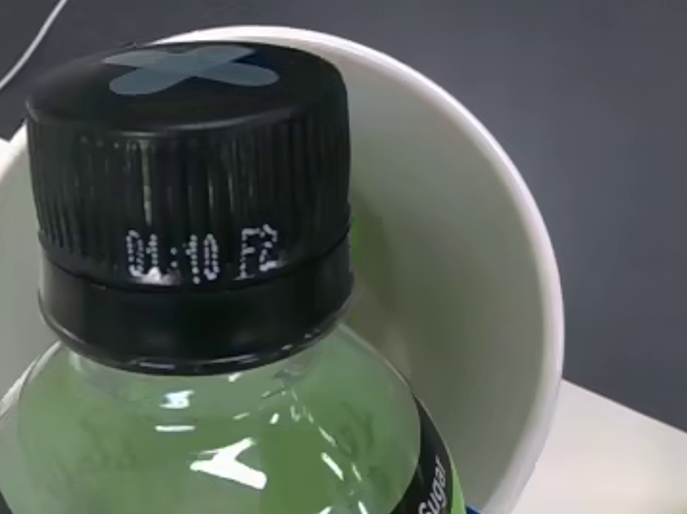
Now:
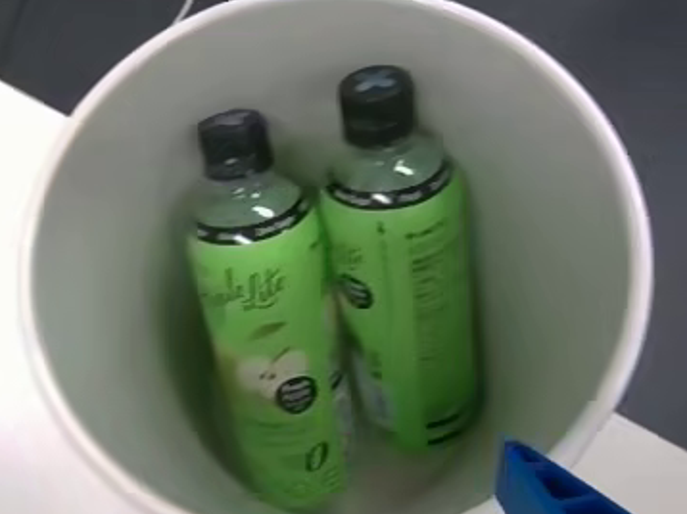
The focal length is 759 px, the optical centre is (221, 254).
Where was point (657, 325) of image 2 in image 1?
[588, 227]
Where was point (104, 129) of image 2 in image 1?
[7, 207]
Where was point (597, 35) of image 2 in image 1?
out of view
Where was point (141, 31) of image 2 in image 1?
out of view
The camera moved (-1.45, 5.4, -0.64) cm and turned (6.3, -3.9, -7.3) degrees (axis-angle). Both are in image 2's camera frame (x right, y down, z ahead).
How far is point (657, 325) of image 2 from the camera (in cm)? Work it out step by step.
In image 1: (588, 227)
Lens distortion: small
With the camera's turn undone = (588, 227) rotated by (-6.3, 3.9, 7.3) degrees = (651, 363)
Disparity in y = 363 − 325 = 38 px
Pixels from centre = 363 − 254 = 109 px
Depth = (focal length × move down − pixels from centre × move ahead) / disparity = (759 × 5.4 − 109 × (-0.64)) / 38 = (4098.6 − (-69.76)) / 38 = 4168.36 / 38 = 109.7 cm
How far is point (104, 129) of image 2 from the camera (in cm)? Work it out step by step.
In image 1: (7, 207)
Lens distortion: small
With the camera's turn undone = (7, 207) rotated by (-6.3, 3.9, 7.3) degrees = (64, 267)
Disparity in y = 267 − 129 = 138 px
Pixels from centre = 267 − 254 = 13 px
Depth = (focal length × move down − pixels from centre × move ahead) / disparity = (759 × 5.4 − 13 × (-0.64)) / 138 = (4098.6 − (-8.32)) / 138 = 4106.92 / 138 = 29.8 cm
